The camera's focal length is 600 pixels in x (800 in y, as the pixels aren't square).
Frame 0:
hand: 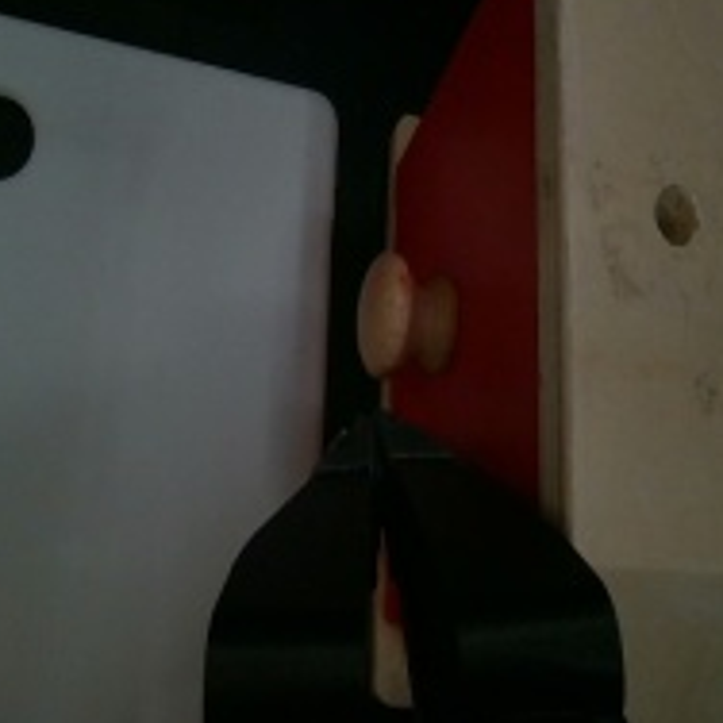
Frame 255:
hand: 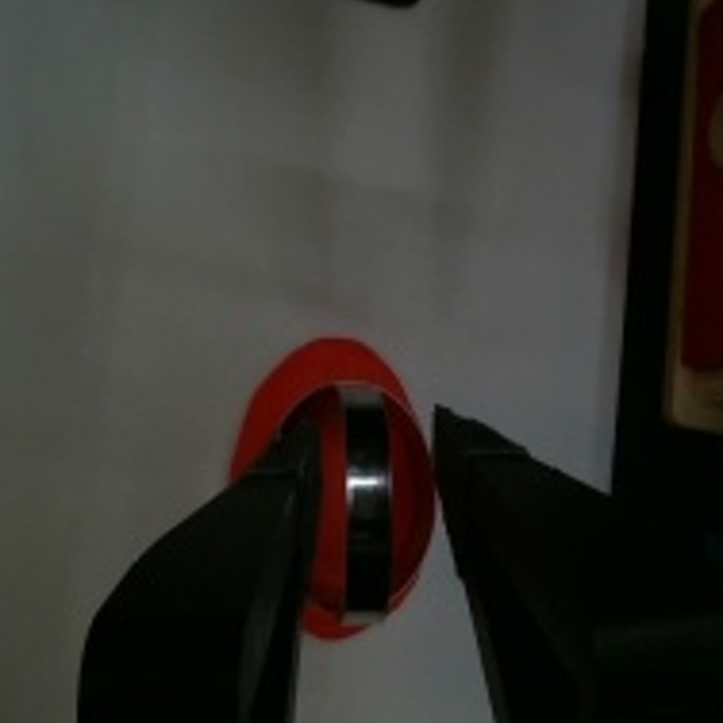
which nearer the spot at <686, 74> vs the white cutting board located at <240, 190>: The white cutting board located at <240, 190>
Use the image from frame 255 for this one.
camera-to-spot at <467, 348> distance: 9.2 inches
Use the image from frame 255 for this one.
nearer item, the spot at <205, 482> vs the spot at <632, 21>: The spot at <205, 482>
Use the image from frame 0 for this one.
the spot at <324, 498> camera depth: 4.0 inches
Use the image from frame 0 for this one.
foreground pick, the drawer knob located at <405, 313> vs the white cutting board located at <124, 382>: The drawer knob
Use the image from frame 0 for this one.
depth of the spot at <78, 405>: 6.8 inches
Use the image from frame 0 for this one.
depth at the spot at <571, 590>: 2.9 inches
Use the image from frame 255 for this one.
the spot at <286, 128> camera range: 8.9 inches
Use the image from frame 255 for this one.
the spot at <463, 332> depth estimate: 9.2 inches
